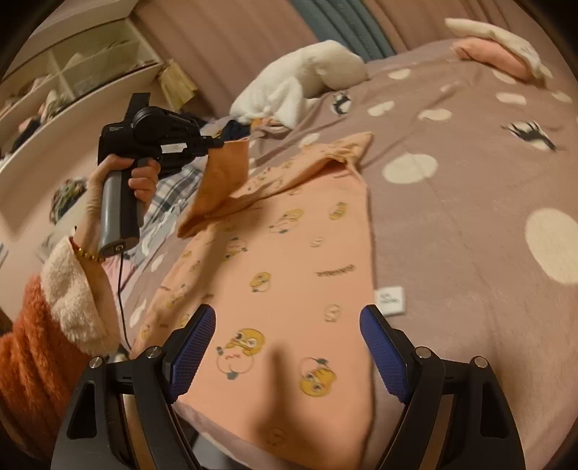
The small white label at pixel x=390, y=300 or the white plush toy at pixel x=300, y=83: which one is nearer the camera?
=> small white label
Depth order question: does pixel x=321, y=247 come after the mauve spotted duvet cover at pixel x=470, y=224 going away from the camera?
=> yes
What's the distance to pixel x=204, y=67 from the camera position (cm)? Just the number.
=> 114.5
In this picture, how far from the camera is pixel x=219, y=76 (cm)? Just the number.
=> 120.8
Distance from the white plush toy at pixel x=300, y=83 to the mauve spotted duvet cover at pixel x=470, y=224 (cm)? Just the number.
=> 63.2
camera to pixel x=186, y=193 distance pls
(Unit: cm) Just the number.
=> 90.0
